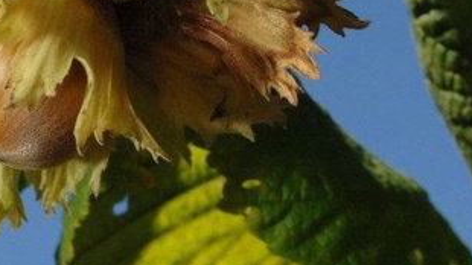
Input: Guess how far the sunlit leaf at (261, 233) is from the lens.
Output: 10.2 in
